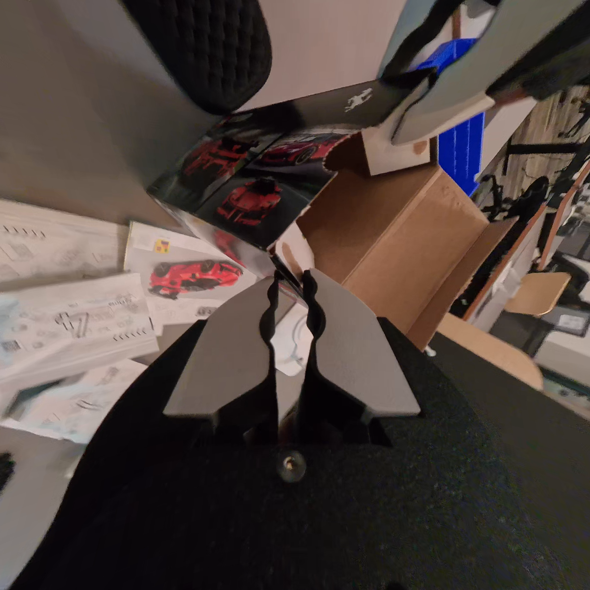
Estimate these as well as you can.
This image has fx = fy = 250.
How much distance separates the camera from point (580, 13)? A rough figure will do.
9 cm.
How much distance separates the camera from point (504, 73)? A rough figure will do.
11 cm.
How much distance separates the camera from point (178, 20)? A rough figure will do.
24 cm.
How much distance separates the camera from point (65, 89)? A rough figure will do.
22 cm.
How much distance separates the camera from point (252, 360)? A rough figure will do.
8 cm.
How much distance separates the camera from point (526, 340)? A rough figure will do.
222 cm.
